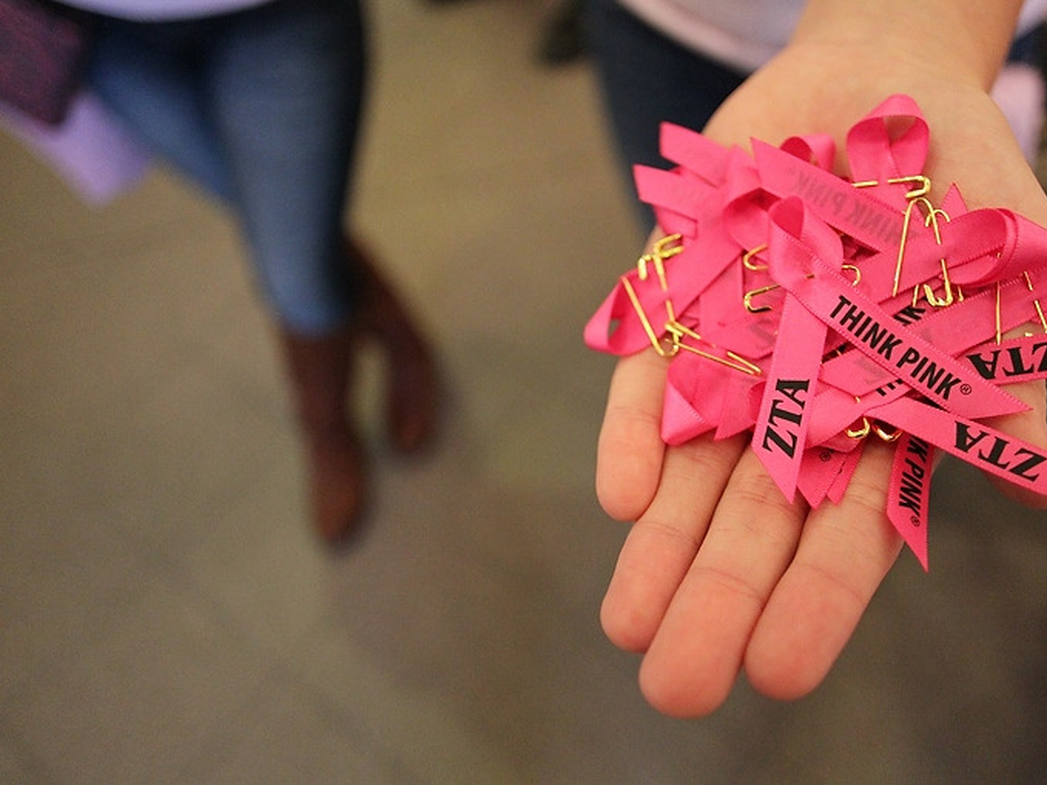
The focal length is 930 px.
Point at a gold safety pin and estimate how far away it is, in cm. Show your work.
Location: (776, 286)
Endpoints: (742, 303), (859, 269)
Size in the image = √((859 - 742)² + (303 - 269)²) = 122 px
True size ≈ 2.9 cm
Depth = focal length · true size / size in the image = 930 · 2.9 / 122 = 22.1 cm
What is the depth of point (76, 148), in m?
0.284
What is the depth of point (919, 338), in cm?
20.1
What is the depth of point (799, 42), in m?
0.235
